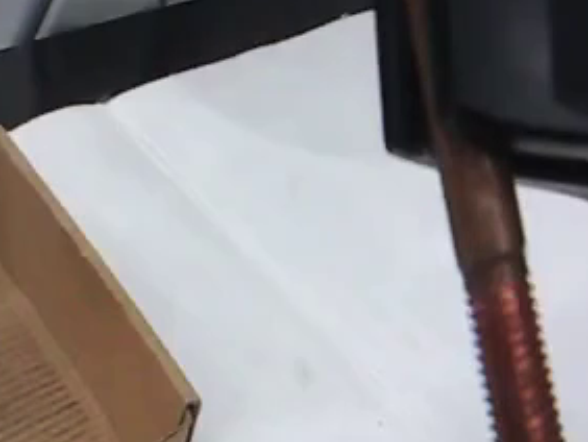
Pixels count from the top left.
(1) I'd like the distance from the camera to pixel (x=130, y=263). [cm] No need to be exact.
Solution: 47 centimeters.
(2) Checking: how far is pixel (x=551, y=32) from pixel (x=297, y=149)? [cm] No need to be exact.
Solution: 45 centimeters.
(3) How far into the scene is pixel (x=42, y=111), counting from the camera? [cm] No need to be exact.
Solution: 55 centimeters.
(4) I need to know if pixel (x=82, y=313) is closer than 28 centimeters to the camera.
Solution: No.
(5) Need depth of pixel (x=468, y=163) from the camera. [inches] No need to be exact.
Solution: 5 inches.
